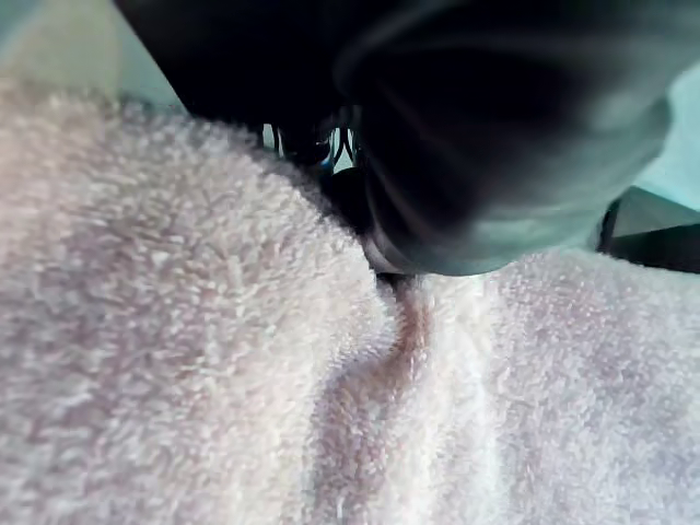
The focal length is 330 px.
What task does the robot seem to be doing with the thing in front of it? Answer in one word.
Grasping
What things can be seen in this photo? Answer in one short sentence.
A pale pinkish fluffy cloth and dark gripper parts are in view, with a blurry pale background.
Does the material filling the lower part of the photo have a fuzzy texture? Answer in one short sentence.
Yes, its surface looks fuzzy.
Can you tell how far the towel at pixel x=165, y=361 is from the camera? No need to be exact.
About 7 centimeters.
